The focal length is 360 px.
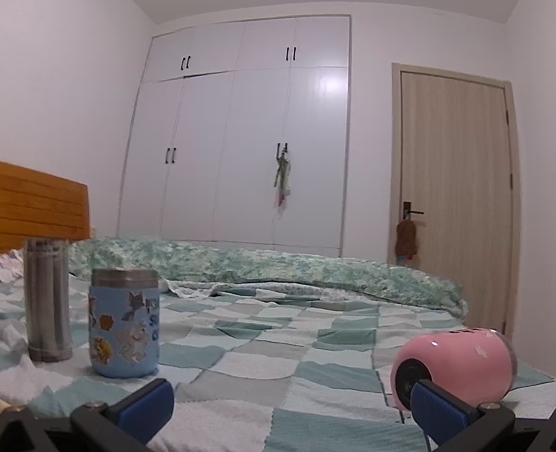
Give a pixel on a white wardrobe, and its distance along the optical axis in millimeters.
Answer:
(244, 138), 2622 millimeters

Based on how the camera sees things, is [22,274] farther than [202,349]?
Yes

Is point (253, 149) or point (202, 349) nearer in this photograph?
point (202, 349)

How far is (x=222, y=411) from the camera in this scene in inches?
9.90

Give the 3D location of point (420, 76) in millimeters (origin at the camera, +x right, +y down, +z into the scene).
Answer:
(1023, -1159, 2416)

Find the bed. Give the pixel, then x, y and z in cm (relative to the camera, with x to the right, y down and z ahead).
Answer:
(302, 363), at (3.1, 17.7, 44.7)

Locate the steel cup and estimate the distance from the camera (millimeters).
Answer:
(46, 299), 370 millimeters

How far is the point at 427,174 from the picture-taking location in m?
2.32

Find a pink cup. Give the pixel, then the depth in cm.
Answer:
(454, 366), 24.8 cm

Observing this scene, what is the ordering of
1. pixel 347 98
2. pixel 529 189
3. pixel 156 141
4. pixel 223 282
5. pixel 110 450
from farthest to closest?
1. pixel 156 141
2. pixel 347 98
3. pixel 529 189
4. pixel 223 282
5. pixel 110 450

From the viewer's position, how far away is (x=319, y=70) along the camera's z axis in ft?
8.45

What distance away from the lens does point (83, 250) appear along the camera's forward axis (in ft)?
4.96

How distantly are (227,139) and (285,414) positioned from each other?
2.56 metres

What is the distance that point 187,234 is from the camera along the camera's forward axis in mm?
2622

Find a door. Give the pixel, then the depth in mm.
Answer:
(454, 197), 2263 mm

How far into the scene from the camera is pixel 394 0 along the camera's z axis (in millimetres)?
2494

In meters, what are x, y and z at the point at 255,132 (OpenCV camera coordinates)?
(-0.166, -0.691, 2.610)

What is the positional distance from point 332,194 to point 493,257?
3.875 ft

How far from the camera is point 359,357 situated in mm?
485

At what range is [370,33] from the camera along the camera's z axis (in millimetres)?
2541

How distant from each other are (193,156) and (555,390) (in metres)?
2.69

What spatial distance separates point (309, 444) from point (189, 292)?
39.73 inches

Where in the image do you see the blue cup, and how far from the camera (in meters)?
(125,324), 0.338 meters
